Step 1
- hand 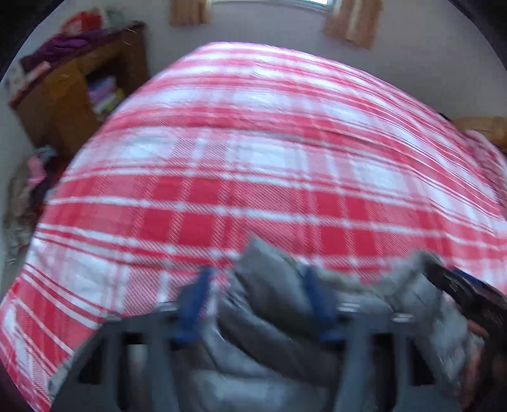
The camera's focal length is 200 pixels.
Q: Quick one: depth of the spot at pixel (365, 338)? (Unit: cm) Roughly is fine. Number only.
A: 5
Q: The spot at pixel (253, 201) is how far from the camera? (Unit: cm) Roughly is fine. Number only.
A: 19
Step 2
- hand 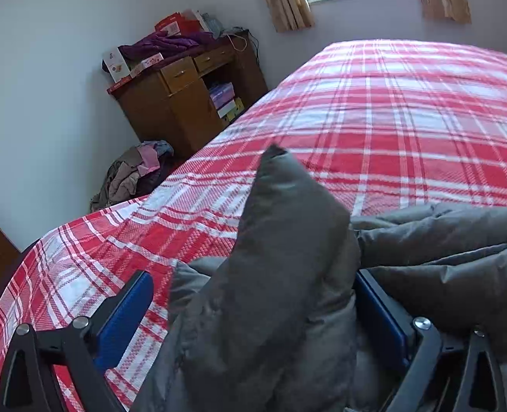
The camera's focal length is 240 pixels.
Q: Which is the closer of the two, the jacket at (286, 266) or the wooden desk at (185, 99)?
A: jacket
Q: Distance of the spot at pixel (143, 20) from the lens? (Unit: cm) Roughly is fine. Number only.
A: 138
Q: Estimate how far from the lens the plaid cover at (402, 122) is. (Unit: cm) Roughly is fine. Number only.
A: 23
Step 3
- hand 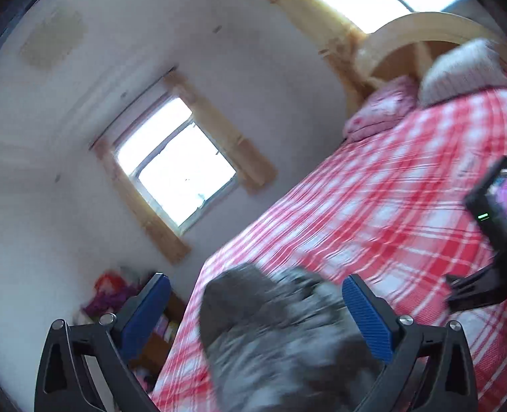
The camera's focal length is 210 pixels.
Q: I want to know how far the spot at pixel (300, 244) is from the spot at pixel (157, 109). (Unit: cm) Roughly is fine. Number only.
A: 248
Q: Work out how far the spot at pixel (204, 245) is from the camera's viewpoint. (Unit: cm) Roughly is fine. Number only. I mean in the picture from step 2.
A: 19
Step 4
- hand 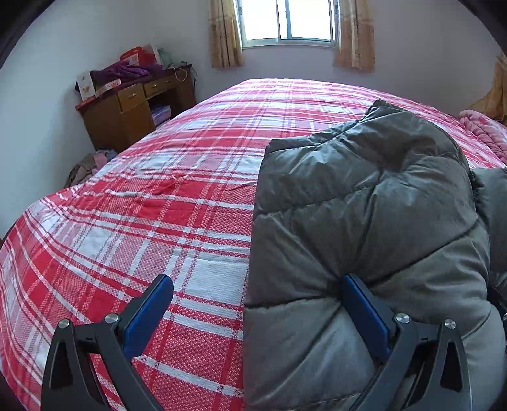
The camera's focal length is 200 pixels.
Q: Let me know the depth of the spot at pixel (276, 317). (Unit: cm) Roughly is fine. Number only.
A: 9
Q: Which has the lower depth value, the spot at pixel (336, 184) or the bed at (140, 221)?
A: spot at pixel (336, 184)
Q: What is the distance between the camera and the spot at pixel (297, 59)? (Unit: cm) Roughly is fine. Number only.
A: 154
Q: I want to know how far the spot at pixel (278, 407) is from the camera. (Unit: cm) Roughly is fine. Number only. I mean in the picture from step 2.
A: 5
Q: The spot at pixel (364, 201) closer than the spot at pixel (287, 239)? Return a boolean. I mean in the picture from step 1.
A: false
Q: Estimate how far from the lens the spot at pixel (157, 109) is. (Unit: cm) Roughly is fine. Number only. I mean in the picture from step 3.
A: 219
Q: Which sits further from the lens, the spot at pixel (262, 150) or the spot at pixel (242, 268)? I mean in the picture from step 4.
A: spot at pixel (262, 150)
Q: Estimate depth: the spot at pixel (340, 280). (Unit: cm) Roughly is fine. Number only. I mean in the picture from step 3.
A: 35
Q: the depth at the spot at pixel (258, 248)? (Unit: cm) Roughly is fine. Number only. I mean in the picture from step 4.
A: 11
